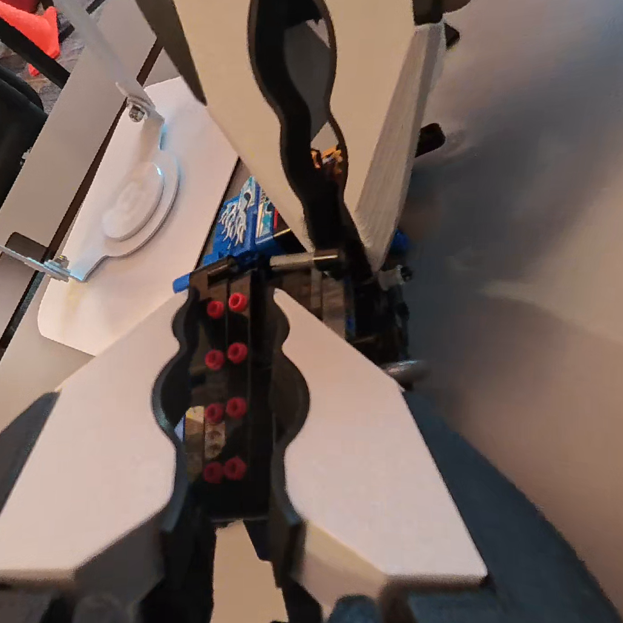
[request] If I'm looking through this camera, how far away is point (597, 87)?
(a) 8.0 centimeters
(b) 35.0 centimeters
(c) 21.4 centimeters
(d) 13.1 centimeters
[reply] (c)
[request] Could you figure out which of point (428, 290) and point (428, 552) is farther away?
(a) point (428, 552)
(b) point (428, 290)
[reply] (b)
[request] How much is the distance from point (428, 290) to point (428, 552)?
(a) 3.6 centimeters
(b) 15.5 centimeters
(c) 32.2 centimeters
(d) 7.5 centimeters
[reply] (b)
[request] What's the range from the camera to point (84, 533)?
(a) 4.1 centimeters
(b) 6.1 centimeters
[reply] (b)
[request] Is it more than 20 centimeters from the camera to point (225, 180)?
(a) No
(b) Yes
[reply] (b)
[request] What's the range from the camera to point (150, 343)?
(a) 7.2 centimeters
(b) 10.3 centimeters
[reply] (b)
